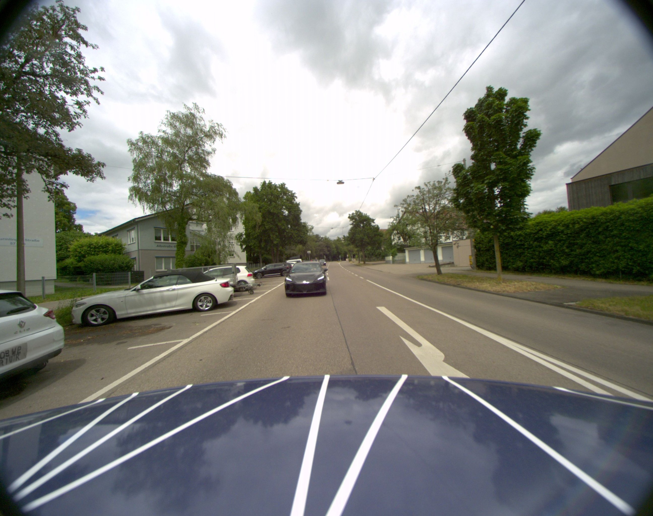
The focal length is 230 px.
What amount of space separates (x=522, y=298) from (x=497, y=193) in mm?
4137

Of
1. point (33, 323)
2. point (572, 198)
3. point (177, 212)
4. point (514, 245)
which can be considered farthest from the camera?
point (177, 212)

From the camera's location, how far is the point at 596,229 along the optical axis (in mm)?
9456

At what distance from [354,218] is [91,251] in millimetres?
35973

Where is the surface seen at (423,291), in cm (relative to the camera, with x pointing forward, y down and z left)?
(1072, 146, -446)

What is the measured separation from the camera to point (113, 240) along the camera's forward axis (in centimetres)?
2529

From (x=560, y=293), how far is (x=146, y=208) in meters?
27.6

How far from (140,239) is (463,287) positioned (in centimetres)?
3054

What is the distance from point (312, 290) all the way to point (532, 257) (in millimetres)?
12093

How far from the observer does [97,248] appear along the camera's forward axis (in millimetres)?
24260

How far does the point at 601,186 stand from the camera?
16495 millimetres

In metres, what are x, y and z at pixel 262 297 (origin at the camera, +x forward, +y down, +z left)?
(10.86, 1.76, 3.11)

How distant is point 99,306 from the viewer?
6.55 meters

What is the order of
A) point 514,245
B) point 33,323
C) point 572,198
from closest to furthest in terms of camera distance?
point 33,323 < point 514,245 < point 572,198

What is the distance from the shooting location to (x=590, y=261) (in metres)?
9.75

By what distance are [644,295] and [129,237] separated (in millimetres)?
38994

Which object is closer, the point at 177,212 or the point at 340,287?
the point at 340,287

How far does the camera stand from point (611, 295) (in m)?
7.28

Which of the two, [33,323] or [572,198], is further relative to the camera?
[572,198]

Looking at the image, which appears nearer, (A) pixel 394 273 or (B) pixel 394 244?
(A) pixel 394 273

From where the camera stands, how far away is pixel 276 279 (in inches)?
832

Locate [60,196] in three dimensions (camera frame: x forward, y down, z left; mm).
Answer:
(5865, -1625, 6845)

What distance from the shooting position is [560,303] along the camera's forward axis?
681 cm
